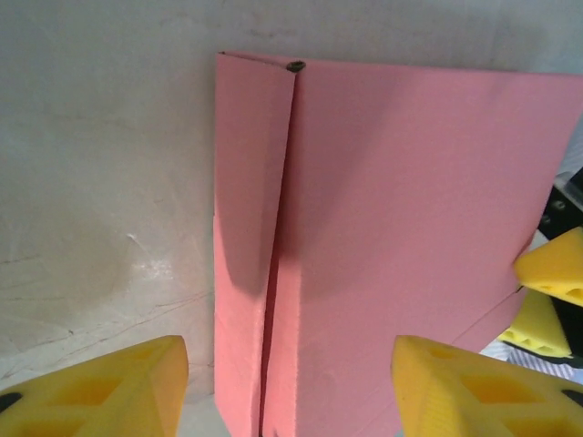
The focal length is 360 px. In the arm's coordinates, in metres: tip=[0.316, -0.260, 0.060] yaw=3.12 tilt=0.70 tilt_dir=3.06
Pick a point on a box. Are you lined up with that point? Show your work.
Box: at (410, 228)
Where the gripper would land if lowered vertically: (258, 326)
Offset right in the image ≈ 0.058 m
Offset up in the image ≈ 0.014 m
Image right, in the arm's axes = (cos(yaw), sin(yaw)) = (cos(3.12), sin(3.12)) = (-1.000, 0.022)
Image up, in the arm's axes = (-sin(yaw), cos(yaw)) = (-0.022, -1.000)
Move = offset right * image right + offset up * image up = 0.058 * (-1.000, 0.022) + 0.014 * (-0.022, -1.000) = (-0.058, -0.013) m
Goal = tip + move = (0.316, -0.260) + (-0.058, -0.013) = (0.258, -0.273) m
Length of the move = sqrt((-0.058)^2 + (-0.013)^2) = 0.059 m
Lined up (within 0.02 m)? 0.059 >= 0.02, so no
